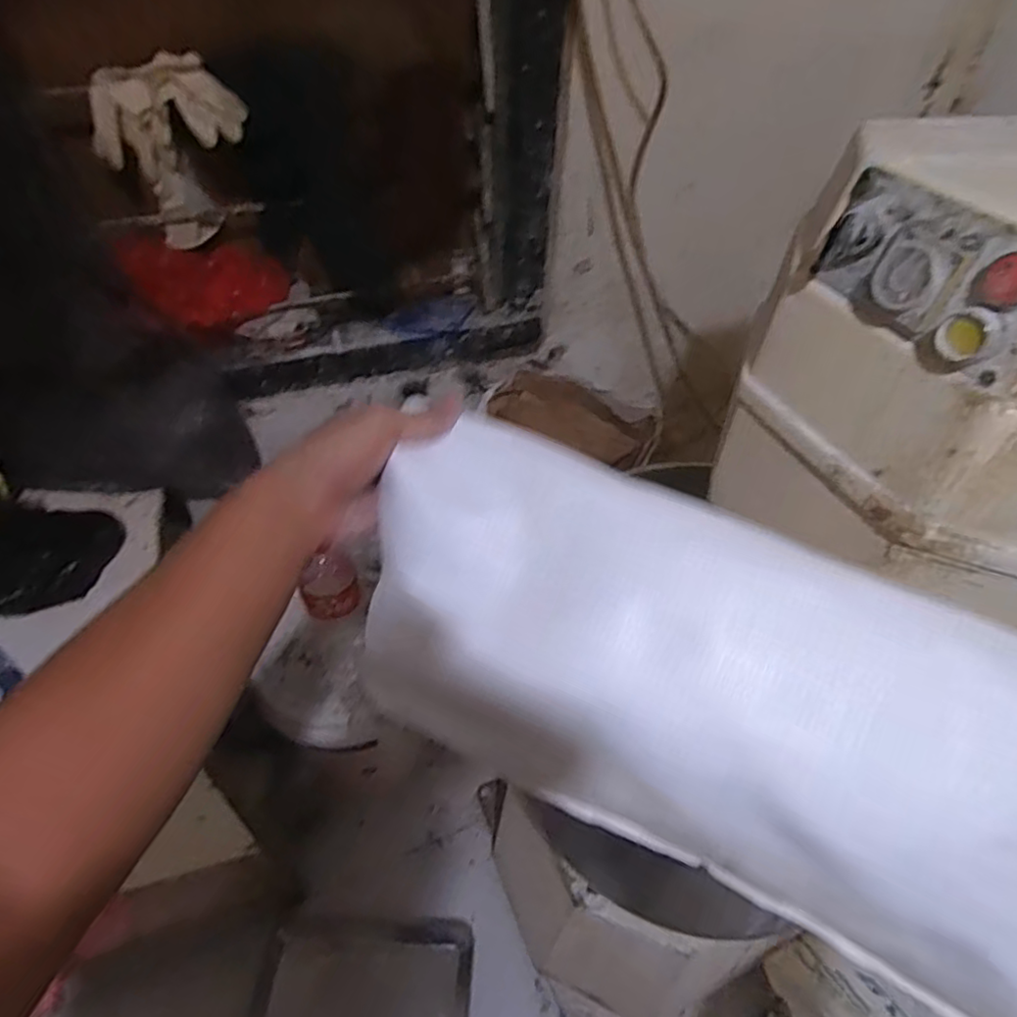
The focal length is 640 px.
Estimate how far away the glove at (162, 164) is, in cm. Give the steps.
Edges: (173, 52), (173, 249)
Physical span ~ 22.7 cm
Span in the image = 249 - 52 = 197 px
Depth = focal length * physical span / span in the image = 640 * 22.7 / 197 = 73.7 cm
